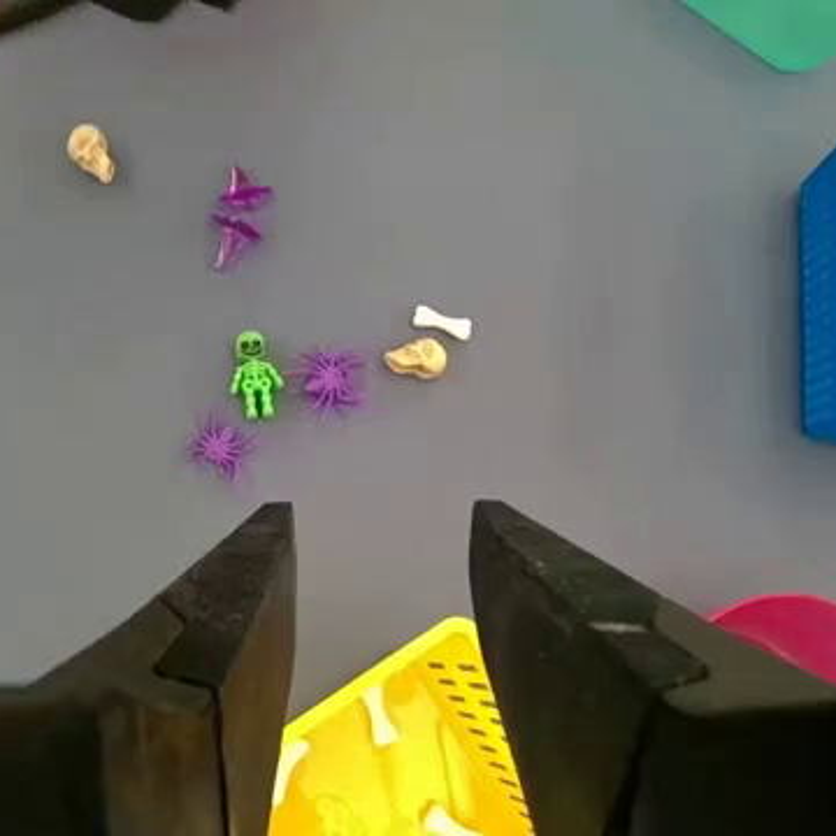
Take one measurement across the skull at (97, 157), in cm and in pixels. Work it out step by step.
True span ≈ 2.4 cm
Edge pixels: (70, 131), (115, 175)
Span in pixels = √((115 - 70)² + (175 - 131)²) = 63 px
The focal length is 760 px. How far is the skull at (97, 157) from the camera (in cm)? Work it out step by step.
Depth = focal length × true span / span in pixels = 760 × 2.4 / 63 = 29.0 cm
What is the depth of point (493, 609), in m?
0.10
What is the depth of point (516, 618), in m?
0.09
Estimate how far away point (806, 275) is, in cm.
34.5
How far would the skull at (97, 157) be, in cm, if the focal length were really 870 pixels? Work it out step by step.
Depth = focal length × true span / span in pixels = 870 × 2.4 / 63 = 33.1 cm
